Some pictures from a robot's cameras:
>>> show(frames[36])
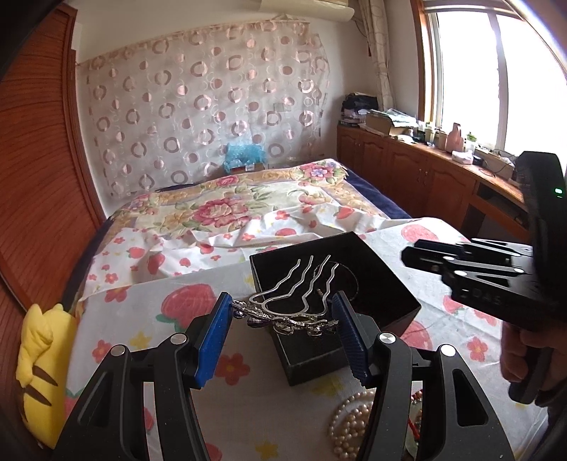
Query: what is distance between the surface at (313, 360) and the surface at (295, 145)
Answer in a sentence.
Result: The straight-line distance between the surface at (313, 360) and the surface at (295, 145) is 2082 mm.
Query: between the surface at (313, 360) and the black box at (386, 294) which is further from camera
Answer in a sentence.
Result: Of the surface at (313, 360) and the black box at (386, 294), the more remote from the camera is the black box at (386, 294).
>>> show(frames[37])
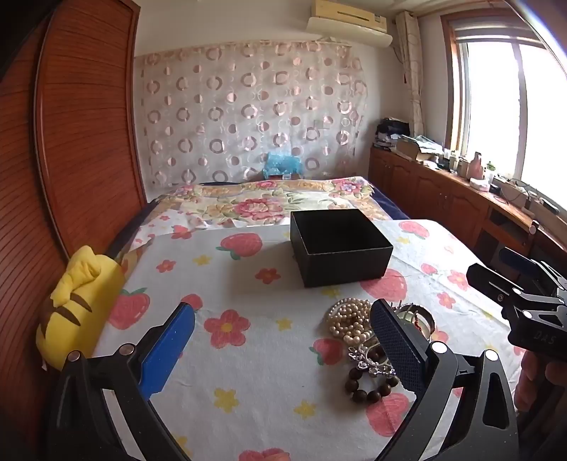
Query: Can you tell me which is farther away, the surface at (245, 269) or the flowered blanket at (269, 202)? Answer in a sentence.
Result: Looking at the surface at (245, 269) and the flowered blanket at (269, 202), the one further back is the flowered blanket at (269, 202).
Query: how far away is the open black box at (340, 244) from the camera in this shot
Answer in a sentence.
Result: The distance between the lens and the open black box at (340, 244) is 372 mm.
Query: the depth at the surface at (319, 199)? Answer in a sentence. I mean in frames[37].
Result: Looking through the camera, the surface at (319, 199) is about 1291 mm away.
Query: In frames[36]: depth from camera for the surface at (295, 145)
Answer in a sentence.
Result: The distance from the camera to the surface at (295, 145) comes out to 1957 mm.
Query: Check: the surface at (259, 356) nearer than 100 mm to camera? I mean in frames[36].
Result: No
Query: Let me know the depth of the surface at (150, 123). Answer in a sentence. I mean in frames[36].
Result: Relative to the camera, the surface at (150, 123) sits at a depth of 1417 mm.
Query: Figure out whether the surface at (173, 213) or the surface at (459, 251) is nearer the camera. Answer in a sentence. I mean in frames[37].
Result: Weighing the surface at (459, 251) against the surface at (173, 213) for camera distance, the nearer is the surface at (459, 251).
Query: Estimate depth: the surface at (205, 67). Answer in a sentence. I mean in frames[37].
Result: The photo places the surface at (205, 67) at a depth of 1455 mm.
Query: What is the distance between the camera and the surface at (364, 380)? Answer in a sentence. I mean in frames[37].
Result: The surface at (364, 380) sits 176 mm from the camera.
